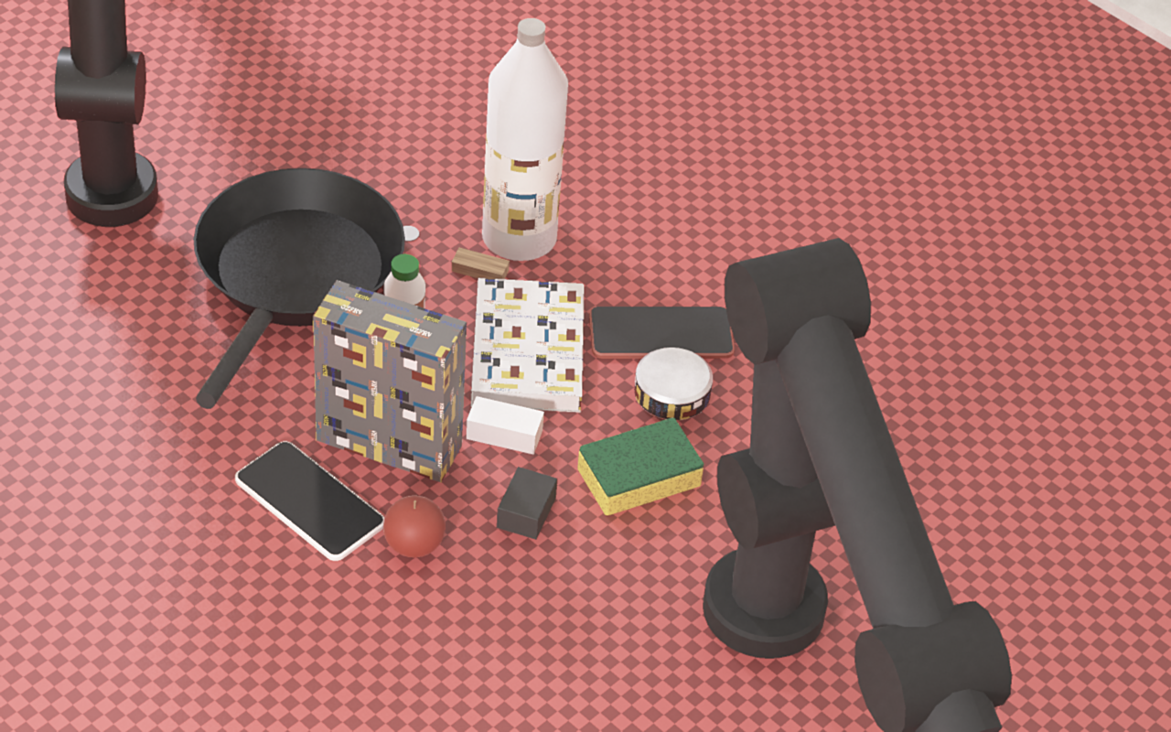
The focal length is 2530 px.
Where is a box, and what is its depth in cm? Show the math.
Position in the image: (526, 502)
Edges: (513, 533), (539, 473)
Span in pixels = sqrt((539 - 513)^2 + (533 - 473)^2) = 65 px
Actual span: about 7.0 cm
Distance = focal length * actual span / span in pixels = 2530 * 7.0 / 65 = 272.5 cm
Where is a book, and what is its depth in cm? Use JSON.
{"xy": [529, 344], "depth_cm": 281.1}
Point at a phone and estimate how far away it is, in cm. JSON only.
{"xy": [660, 331], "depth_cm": 286.2}
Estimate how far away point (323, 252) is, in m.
2.92
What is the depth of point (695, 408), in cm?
277.1
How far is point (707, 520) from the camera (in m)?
2.68
